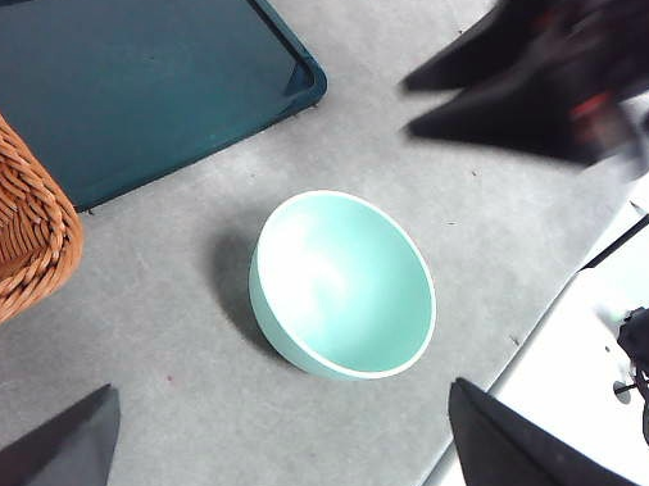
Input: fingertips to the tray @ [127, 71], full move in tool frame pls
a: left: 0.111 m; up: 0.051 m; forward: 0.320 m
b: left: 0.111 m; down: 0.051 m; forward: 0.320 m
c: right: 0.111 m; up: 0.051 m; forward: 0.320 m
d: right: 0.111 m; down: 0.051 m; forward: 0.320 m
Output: a
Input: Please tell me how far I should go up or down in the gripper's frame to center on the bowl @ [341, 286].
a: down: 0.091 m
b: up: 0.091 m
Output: a
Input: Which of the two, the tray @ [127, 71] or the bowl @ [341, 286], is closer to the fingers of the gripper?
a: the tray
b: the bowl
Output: b
